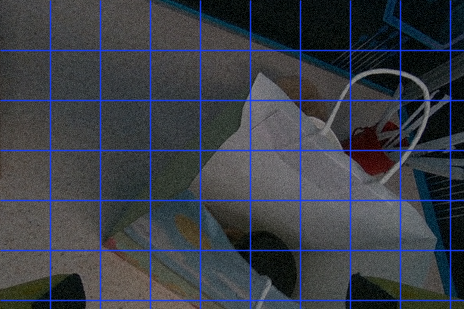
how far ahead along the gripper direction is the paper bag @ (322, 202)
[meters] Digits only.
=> 0.194
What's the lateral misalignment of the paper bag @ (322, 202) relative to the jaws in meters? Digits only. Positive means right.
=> 0.105
